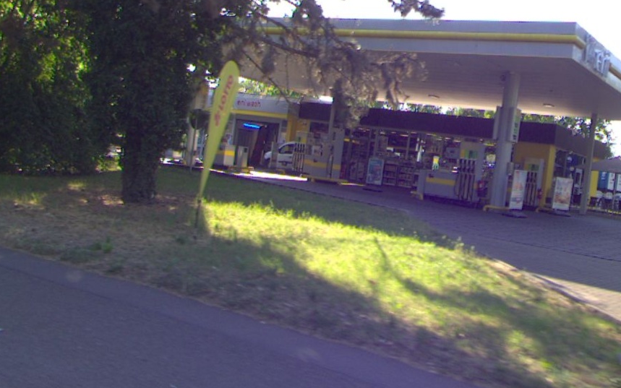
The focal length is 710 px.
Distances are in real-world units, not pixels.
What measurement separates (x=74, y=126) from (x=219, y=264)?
11080mm

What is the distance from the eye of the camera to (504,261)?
1181cm

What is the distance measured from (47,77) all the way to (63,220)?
1170 centimetres

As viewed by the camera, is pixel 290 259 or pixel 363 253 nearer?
pixel 290 259

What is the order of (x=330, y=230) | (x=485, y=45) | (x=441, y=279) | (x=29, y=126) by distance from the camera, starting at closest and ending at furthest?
(x=441, y=279) → (x=330, y=230) → (x=29, y=126) → (x=485, y=45)

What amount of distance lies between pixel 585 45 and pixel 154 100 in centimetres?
1237

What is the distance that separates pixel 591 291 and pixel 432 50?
13.2m

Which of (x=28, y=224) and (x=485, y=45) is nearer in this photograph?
(x=28, y=224)

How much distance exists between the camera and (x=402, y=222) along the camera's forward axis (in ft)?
51.0

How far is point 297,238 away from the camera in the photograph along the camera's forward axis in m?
11.4

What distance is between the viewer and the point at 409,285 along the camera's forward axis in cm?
802

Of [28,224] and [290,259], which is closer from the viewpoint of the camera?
[290,259]

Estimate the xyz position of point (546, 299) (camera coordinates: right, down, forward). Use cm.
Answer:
(281, 123, 823)

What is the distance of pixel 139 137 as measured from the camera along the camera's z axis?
13.9 m

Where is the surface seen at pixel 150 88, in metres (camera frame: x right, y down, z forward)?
(-2.79, -1.84, 13.53)

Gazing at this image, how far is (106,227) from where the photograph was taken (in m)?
10.3

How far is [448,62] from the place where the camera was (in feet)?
76.0

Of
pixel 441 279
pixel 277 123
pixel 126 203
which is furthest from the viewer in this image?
pixel 277 123

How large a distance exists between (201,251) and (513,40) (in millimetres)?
13823

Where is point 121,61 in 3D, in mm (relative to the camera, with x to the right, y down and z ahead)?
(-3371, -2367, 13914)

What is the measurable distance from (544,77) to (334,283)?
59.6 feet

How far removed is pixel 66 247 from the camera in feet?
28.6

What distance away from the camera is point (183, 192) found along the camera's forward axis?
58.2ft
